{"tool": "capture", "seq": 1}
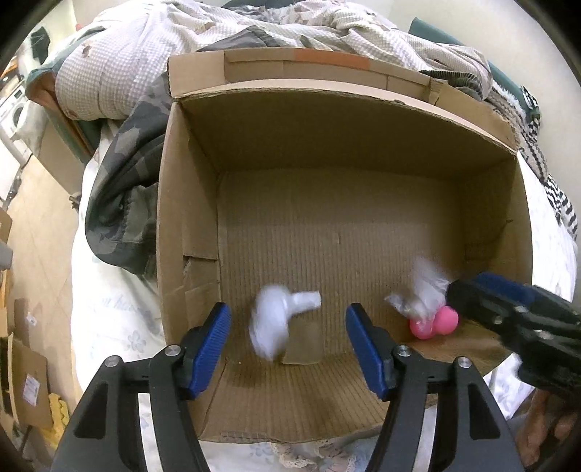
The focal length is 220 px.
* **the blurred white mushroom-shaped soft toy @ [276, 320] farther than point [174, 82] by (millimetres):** 78
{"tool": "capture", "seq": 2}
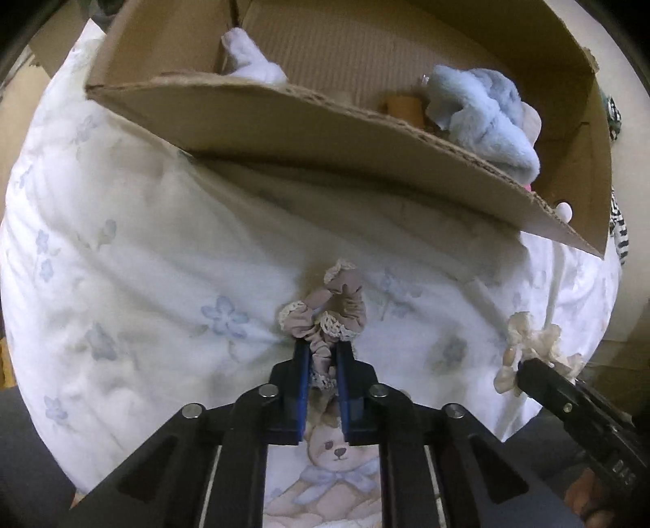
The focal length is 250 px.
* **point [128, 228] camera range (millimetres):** 95
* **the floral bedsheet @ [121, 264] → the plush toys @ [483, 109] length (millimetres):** 190
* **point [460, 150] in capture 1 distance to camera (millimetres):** 137
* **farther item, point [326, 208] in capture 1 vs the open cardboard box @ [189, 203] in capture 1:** point [326, 208] in capture 1
